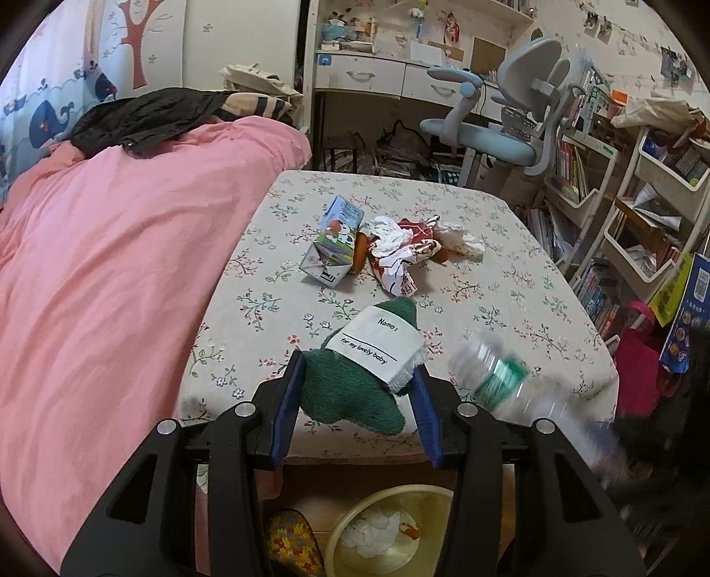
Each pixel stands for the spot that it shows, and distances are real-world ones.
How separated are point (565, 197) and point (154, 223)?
1168 millimetres

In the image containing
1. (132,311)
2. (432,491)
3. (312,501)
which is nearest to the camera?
(132,311)

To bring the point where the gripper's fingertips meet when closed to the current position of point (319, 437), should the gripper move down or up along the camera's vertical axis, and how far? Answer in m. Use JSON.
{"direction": "down", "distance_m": 0.084}

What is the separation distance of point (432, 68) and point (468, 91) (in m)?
0.148

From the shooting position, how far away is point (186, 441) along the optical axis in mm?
63

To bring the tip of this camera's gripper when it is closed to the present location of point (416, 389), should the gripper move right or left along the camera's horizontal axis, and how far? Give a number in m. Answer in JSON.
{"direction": "right", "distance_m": 0.024}

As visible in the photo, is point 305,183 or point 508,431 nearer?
point 508,431

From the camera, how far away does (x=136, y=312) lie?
0.621 ft

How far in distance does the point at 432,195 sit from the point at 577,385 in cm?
43.3

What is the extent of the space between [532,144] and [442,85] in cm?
58.6

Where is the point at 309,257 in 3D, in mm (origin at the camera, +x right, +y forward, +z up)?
(-43, 271, 31)

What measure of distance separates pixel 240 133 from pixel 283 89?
497mm

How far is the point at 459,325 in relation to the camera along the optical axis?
0.272 metres

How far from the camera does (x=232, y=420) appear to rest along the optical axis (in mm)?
70

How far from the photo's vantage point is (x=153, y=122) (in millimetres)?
539

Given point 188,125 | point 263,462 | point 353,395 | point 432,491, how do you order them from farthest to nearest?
point 188,125, point 432,491, point 353,395, point 263,462

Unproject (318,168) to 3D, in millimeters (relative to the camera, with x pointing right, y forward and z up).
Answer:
(-203, 1493, 703)

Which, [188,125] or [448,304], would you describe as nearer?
[448,304]

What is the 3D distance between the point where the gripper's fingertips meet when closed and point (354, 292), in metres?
0.165

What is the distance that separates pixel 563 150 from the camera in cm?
72.8

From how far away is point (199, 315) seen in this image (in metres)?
0.237

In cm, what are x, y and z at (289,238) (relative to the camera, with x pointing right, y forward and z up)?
(-8.5, 35.6, 6.8)

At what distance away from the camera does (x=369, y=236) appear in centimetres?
37.5

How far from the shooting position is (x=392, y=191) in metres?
0.510

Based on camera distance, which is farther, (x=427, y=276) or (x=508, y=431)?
(x=427, y=276)

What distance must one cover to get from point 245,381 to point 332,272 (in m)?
0.136

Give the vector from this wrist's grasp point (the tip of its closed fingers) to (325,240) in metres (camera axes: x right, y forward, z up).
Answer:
(-0.027, 0.131, 0.081)
